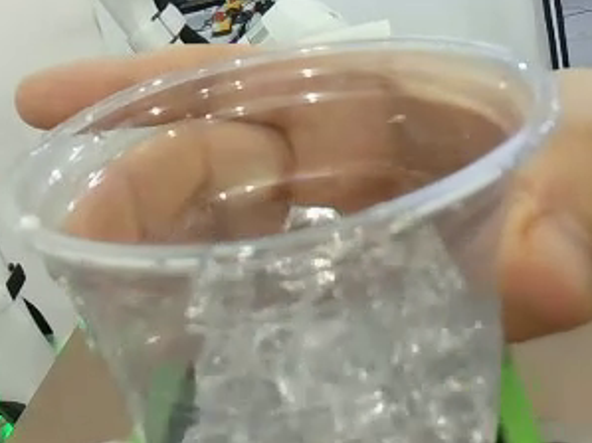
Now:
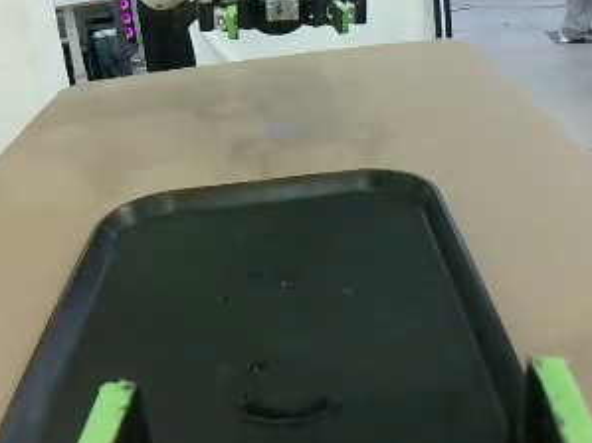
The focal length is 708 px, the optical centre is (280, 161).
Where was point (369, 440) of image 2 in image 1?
out of view
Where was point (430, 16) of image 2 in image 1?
[543, 47]
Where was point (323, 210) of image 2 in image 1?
out of view
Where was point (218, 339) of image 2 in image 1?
out of view
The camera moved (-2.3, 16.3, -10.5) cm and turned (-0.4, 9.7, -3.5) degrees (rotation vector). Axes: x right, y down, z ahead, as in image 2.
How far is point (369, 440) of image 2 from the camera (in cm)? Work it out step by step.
Same point in image 1: out of view, so can't triangulate
Depth ≈ 32.0 cm
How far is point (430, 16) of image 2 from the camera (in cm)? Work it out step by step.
Same point in image 1: (543, 47)
Lens distortion: too large to triangulate
Depth ≈ 248.1 cm
